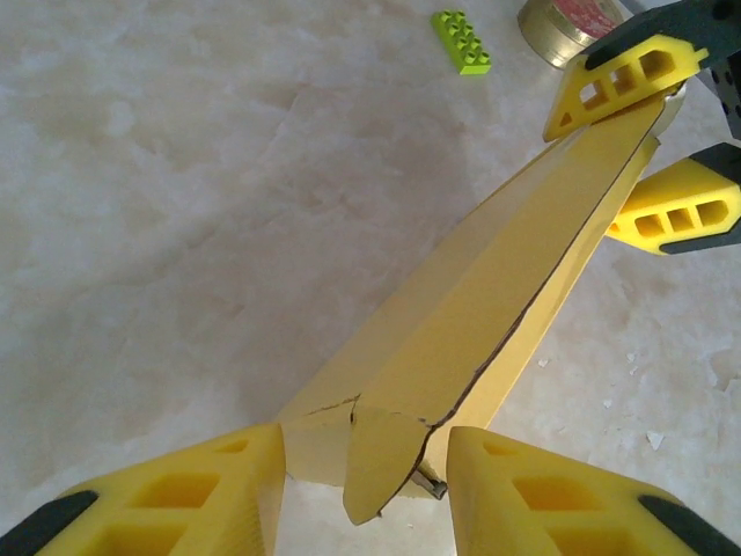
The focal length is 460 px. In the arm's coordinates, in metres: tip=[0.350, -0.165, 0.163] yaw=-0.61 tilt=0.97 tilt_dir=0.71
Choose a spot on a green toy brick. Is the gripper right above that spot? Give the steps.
Green toy brick: at (463, 41)
Where the gripper would land: (258, 483)
Error right in the image ≈ 0.131 m
Error up in the image ≈ 0.354 m
Image right, in the arm's axes = (cos(yaw), sin(yaw)) = (cos(-0.61), sin(-0.61)) = (0.820, -0.573)
Image up, in the arm's axes = (-sin(yaw), cos(yaw)) = (0.573, 0.820)
Move = error right · image right + error up · image up = 0.131 · (0.820, -0.573) + 0.354 · (0.573, 0.820) = (0.310, 0.215) m
Target = tip + move = (0.350, -0.165) + (0.310, 0.215) = (0.660, 0.050) m
Length of the move = √(0.310² + 0.215²) = 0.377 m
Lined up (within 0.02 m)? 0.377 ≥ 0.02, so no
